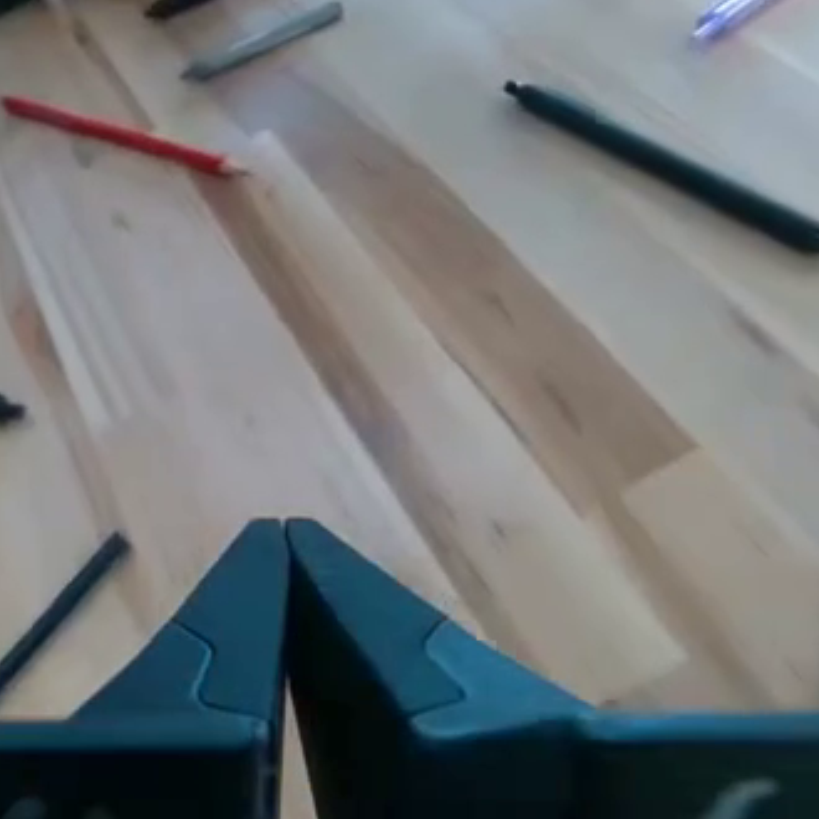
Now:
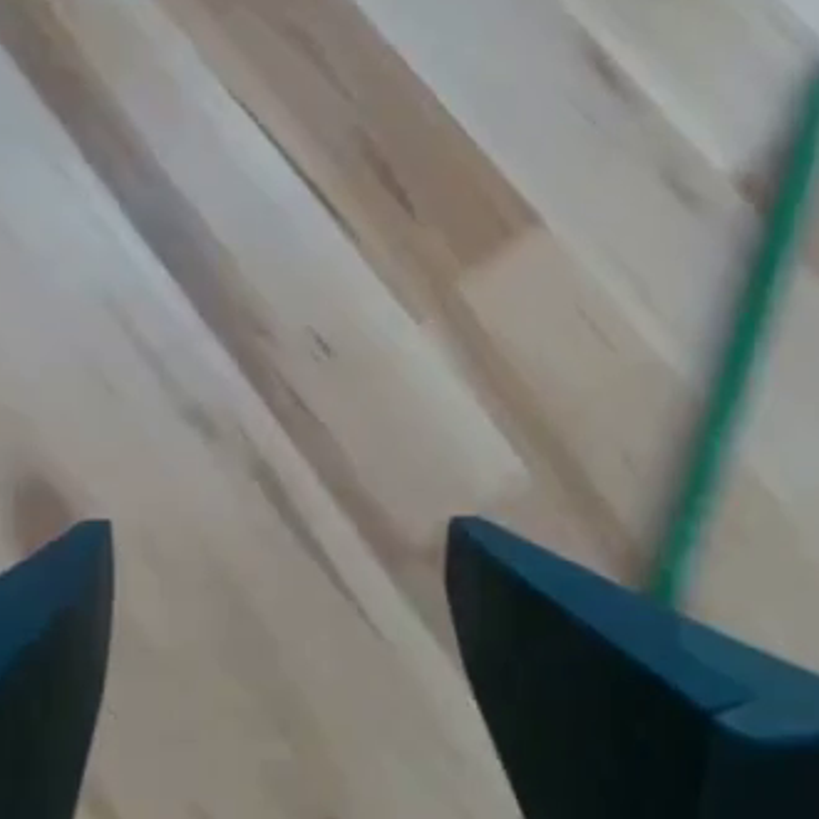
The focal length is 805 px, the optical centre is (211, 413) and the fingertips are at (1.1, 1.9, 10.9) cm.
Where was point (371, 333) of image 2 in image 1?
[542, 526]
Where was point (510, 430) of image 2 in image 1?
[668, 620]
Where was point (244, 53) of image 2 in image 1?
[452, 315]
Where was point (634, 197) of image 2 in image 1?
[785, 434]
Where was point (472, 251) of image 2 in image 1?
[635, 468]
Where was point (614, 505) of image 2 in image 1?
[780, 700]
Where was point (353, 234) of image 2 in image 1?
[532, 449]
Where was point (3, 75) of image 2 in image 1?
[268, 322]
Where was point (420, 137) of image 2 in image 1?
[593, 380]
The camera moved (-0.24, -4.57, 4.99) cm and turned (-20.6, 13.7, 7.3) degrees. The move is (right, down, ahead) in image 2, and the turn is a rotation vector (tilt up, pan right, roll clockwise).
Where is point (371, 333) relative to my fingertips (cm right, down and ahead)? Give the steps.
Match in image 1: (542, 526)
Lens distortion: small
Corrected for the turn = (542, 526) rotated by (20.6, -13.7, -7.3) degrees = (330, 205)
Parallax in y = 205 - 333 = -128 px
Pixels from centre = 205 - 413 = -208 px
Depth = (focal length · move down - pixels from centre · move ahead) / parallax = (805 · (-4.57) - (-208) · 4.99) / (-128) = (-3678.85 - (-1037.92)) / (-128) = -2640.93 / (-128) = 20.6 cm
Right of the camera = (x - centre x) · depth / focal length = (371 - 211) · 20.6 / 805 = 4.1 cm
Down from the camera = (y - centre y) · depth / focal length = (333 - 413) · 20.6 / 805 = -2.0 cm
Offset = (right, down, depth) - fingertips = (4.1, -2.0, 20.6) - (1.1, 1.9, 10.9) = (3.0, -3.9, 9.7) cm
Between the fingers? no
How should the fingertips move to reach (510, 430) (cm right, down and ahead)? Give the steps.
Match in image 1: (668, 620)
Lens distortion: small
Corrected for the turn = (668, 620) rotated by (20.6, -13.7, -7.3) degrees = (437, 278)
Parallax in y = 278 - 430 = -152 px
Pixels from centre = 278 - 413 = -135 px
Depth = (focal length · move down - pixels from centre · move ahead) / parallax = (805 · (-4.57) - (-135) · 4.99) / (-152) = (-3678.85 - (-673.65)) / (-152) = -3005.2 / (-152) = 19.8 cm
Right of the camera = (x - centre x) · depth / focal length = (510 - 211) · 19.8 / 805 = 7.4 cm
Down from the camera = (y - centre y) · depth / focal length = (430 - 413) · 19.8 / 805 = 0.4 cm
Offset = (right, down, depth) - fingertips = (7.4, 0.4, 19.8) - (1.1, 1.9, 10.9) = (6.3, -1.5, 8.9) cm
Between the fingers? no
